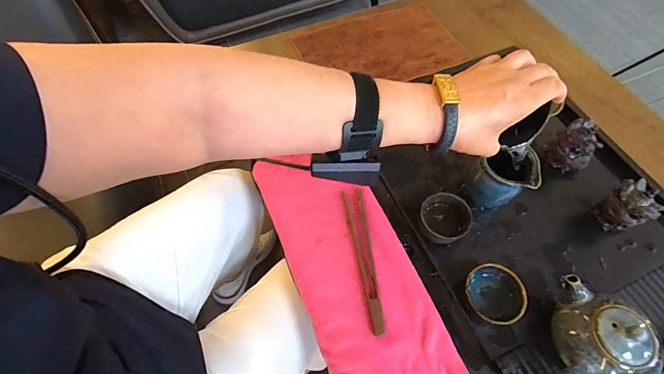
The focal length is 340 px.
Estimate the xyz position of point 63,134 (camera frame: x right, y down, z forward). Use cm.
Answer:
(-13.5, -2.6, 17.1)

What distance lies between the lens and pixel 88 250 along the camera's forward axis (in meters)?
0.445

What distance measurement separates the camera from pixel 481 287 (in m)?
0.392

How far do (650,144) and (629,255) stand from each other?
194mm

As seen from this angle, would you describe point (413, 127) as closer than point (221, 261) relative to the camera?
Yes

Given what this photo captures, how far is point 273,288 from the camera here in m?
0.480

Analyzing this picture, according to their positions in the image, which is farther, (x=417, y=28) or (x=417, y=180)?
(x=417, y=28)

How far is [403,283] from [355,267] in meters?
0.058

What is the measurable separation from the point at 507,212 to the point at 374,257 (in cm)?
20.0

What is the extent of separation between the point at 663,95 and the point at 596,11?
0.561 meters

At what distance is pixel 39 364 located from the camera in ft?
0.577

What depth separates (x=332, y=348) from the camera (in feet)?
1.204

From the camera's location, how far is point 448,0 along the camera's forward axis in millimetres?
658

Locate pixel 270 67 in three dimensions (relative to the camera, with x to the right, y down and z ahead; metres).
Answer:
(-0.044, -0.085, 0.241)

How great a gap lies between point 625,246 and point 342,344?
15.19 inches

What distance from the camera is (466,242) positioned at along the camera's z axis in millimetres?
433

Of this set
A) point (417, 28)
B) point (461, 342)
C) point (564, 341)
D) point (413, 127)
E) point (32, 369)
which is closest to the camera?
point (32, 369)

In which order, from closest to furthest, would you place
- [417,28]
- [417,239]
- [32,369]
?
[32,369] < [417,239] < [417,28]

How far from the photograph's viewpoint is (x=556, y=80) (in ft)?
1.057

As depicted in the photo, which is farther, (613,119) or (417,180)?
(613,119)

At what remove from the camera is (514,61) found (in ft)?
1.089

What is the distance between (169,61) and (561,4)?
6.342 feet

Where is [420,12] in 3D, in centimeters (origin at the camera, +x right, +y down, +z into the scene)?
(16.7, -33.0, 63.9)
